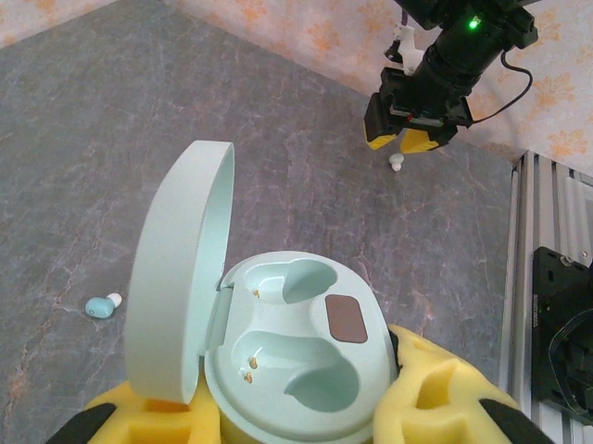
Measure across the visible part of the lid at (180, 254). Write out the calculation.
Actual size ≈ 4.9 cm
Opposite edges: (149, 396), (206, 142)
Apparent size = √((206 - 149)² + (396 - 142)²) = 260 px
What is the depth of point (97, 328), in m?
0.300
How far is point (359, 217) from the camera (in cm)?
43.4
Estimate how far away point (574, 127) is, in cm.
55.0
